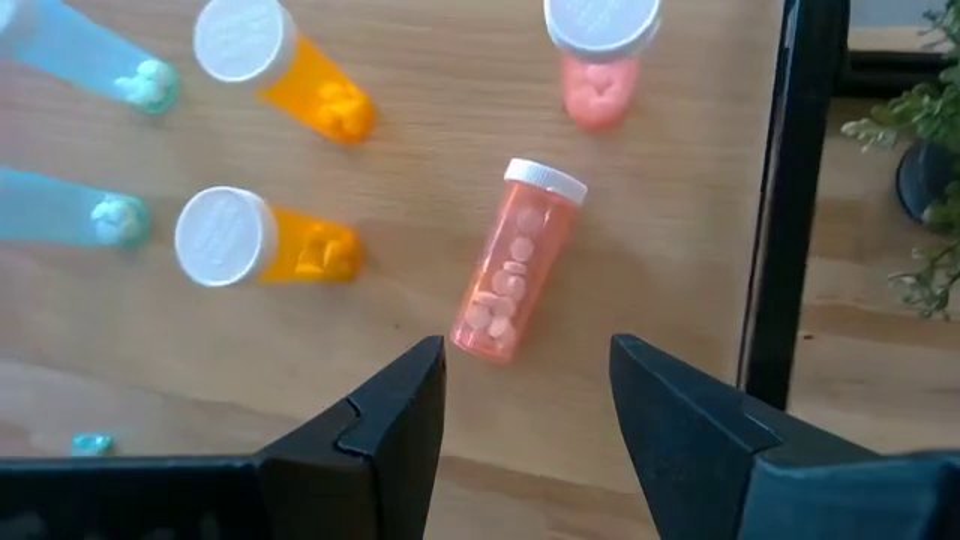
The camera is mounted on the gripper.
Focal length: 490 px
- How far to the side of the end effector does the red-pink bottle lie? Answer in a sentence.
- The lateral move that lines the hand up with the red-pink bottle is 0.2 centimeters left.
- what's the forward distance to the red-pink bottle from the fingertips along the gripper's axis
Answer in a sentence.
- Along where the gripper points, the separation between its tips and the red-pink bottle is 5.6 centimeters.
